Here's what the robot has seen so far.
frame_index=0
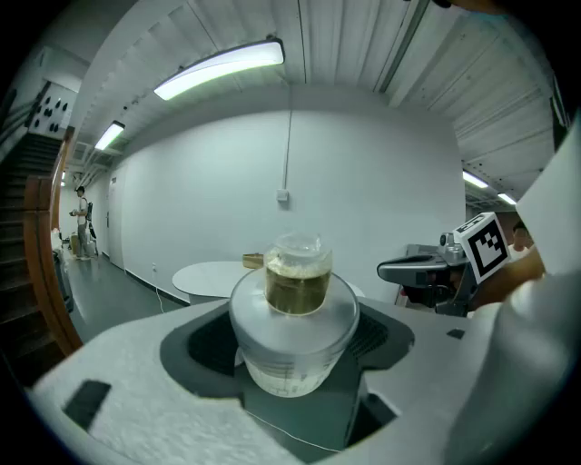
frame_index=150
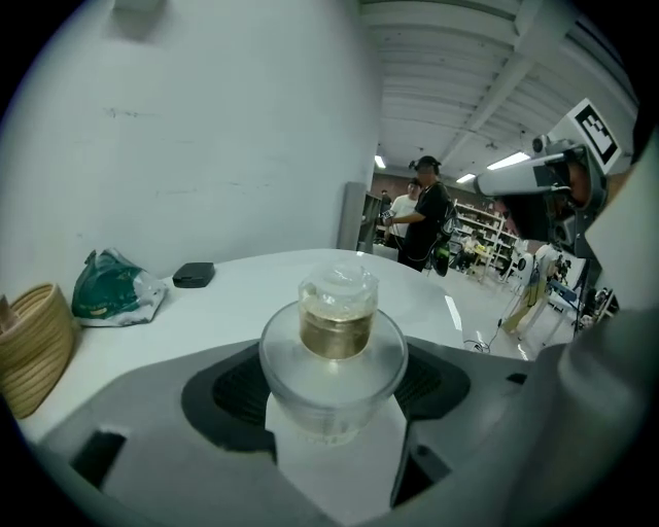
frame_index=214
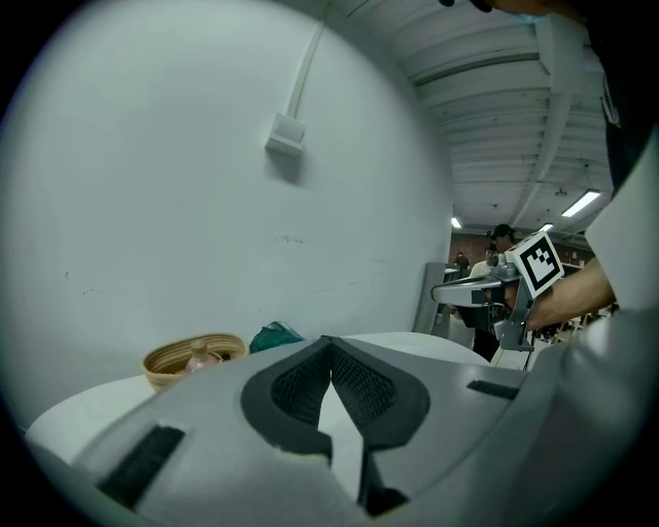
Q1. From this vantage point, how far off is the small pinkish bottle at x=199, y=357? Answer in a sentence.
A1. From the look of it, the small pinkish bottle at x=199, y=357 is 21.6 centimeters from the camera.

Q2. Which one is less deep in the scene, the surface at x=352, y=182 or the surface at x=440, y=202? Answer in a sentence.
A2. Depth-wise, of the surface at x=352, y=182 and the surface at x=440, y=202, the nearer is the surface at x=352, y=182.

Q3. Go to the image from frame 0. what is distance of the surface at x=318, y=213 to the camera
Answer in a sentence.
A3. The depth of the surface at x=318, y=213 is 108.0 centimeters.

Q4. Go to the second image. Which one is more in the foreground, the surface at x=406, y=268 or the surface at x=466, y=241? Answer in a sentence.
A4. Between the surface at x=406, y=268 and the surface at x=466, y=241, the one that comes first in depth is the surface at x=406, y=268.

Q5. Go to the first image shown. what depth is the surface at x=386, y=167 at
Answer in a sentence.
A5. The surface at x=386, y=167 has a depth from the camera of 98.0 centimeters.

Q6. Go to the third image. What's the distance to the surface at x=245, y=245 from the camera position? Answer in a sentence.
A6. Along the camera's viewing axis, the surface at x=245, y=245 is 33.9 centimeters out.

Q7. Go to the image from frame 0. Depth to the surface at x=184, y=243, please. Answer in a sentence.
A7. Along the camera's viewing axis, the surface at x=184, y=243 is 128.1 centimeters out.

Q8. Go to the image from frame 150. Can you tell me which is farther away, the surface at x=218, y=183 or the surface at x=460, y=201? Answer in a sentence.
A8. Between the surface at x=218, y=183 and the surface at x=460, y=201, the greater distance from the camera belongs to the surface at x=460, y=201.

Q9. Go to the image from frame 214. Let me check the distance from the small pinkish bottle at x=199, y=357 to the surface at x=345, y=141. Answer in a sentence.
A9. The direct distance between the small pinkish bottle at x=199, y=357 and the surface at x=345, y=141 works out to 72.1 centimeters.

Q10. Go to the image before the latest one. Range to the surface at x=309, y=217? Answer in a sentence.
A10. The surface at x=309, y=217 is at a depth of 71.0 centimeters.

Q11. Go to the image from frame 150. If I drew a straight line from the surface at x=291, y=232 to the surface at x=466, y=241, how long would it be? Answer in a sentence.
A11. Between the surface at x=291, y=232 and the surface at x=466, y=241, the distance is 446.6 centimeters.

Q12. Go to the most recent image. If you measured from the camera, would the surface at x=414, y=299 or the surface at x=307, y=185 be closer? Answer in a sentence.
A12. From the camera's viewpoint, the closer of the surface at x=414, y=299 and the surface at x=307, y=185 is the surface at x=307, y=185.

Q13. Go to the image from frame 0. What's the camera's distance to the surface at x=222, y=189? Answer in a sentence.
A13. Relative to the camera, the surface at x=222, y=189 sits at a depth of 118.6 centimeters.

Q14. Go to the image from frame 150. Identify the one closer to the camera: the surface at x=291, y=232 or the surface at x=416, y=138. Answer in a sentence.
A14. Looking at the surface at x=291, y=232 and the surface at x=416, y=138, what sits nearer the lens is the surface at x=291, y=232.

